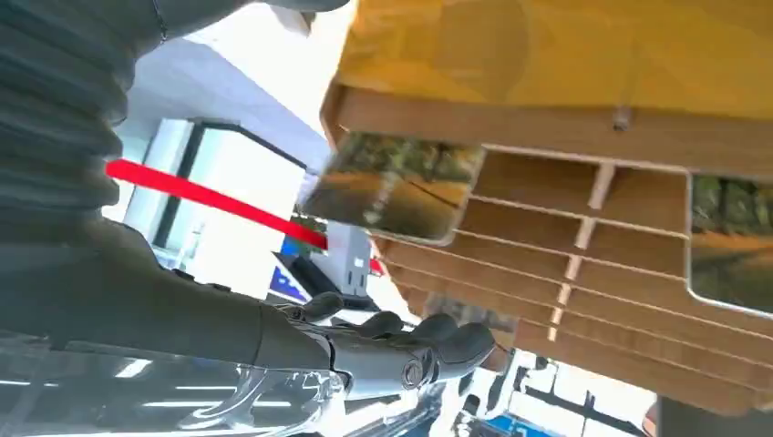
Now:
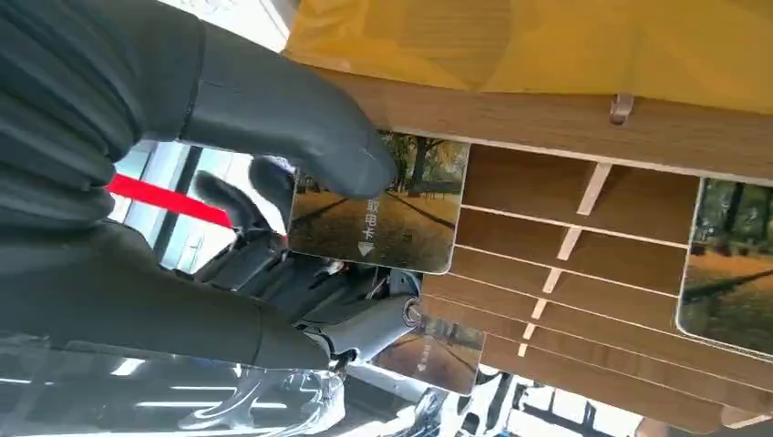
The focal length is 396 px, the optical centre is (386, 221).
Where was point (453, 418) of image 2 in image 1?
[455, 399]
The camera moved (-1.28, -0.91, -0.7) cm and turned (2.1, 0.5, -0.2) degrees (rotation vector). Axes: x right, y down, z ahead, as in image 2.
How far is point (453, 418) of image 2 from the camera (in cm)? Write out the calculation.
In image 1: (455, 399)
Lens distortion: small
With the camera's turn undone = (455, 399) rotated by (-2.1, -0.5, 0.2) degrees = (452, 417)
Parallax in x = 452 - 453 = -1 px, too small to triangulate
Estimated depth ≈ 187.9 cm
